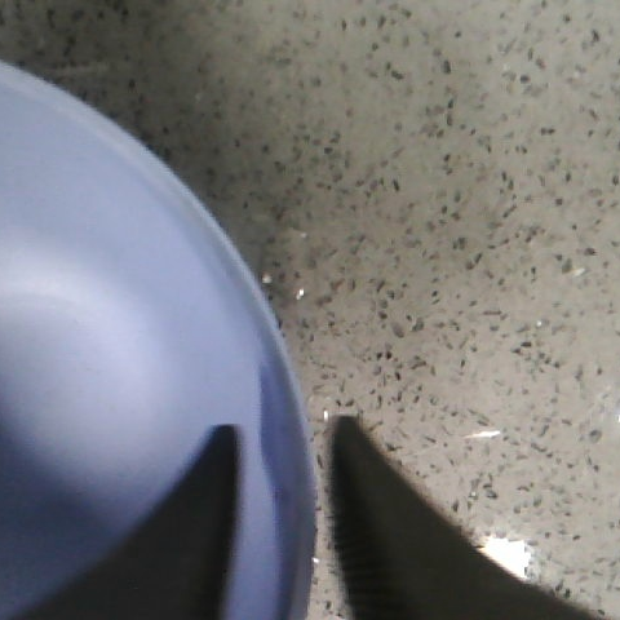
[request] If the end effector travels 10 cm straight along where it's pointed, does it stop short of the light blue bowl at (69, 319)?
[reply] no
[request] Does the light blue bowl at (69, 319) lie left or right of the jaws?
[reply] left
